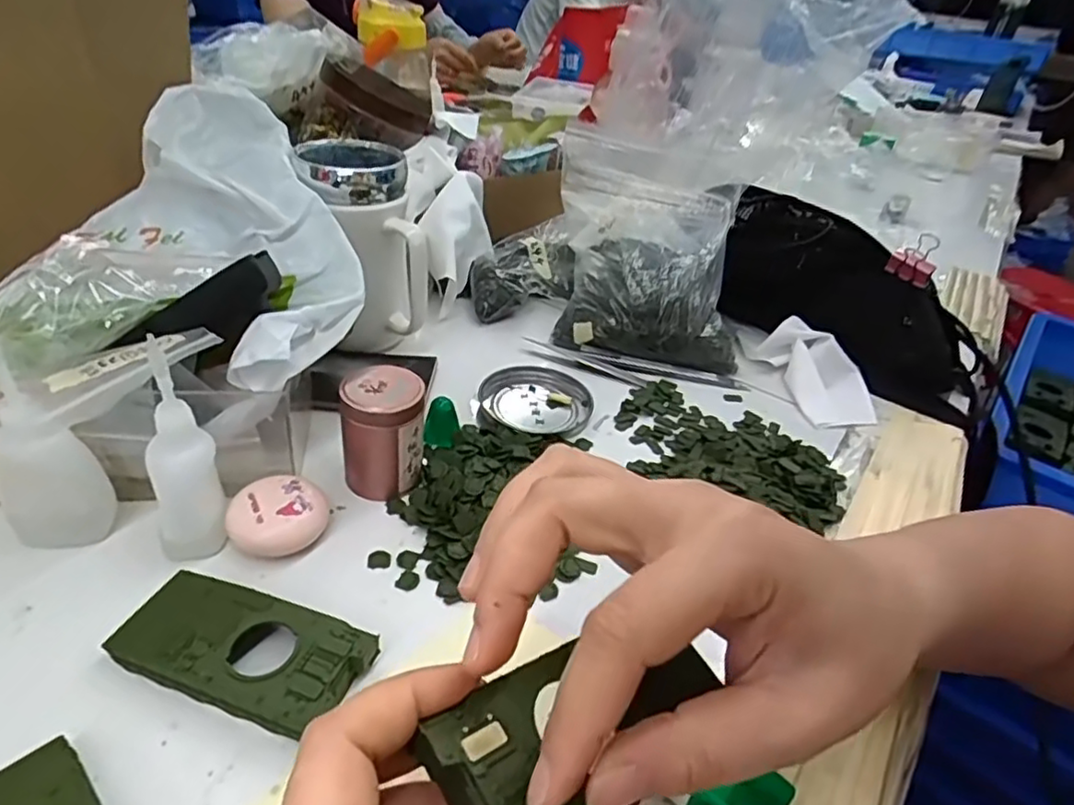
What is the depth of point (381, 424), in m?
0.350
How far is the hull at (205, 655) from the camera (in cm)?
27.9
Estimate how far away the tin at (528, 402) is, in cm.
47.0
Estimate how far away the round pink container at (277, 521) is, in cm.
33.9
